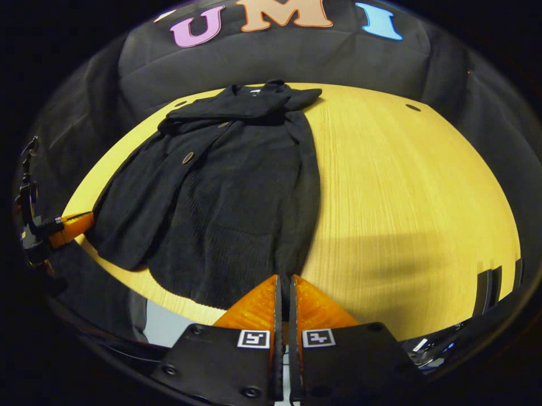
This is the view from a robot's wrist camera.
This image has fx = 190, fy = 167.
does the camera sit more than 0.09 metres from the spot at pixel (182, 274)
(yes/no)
Yes.
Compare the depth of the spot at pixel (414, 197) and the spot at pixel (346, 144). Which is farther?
spot at pixel (346, 144)
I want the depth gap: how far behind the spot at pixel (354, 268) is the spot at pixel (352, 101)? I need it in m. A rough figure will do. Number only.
0.25
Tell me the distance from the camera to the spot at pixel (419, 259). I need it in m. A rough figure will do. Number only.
0.12
